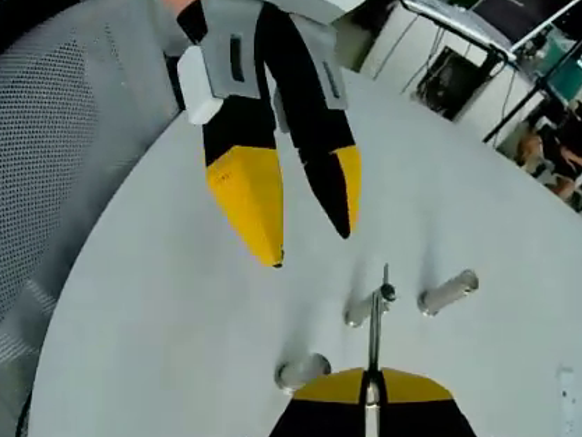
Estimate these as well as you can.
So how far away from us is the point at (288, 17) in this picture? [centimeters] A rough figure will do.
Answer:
The camera is 13 cm from the point at (288, 17).
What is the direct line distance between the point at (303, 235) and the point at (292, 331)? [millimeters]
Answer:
Around 89 mm, point to point.
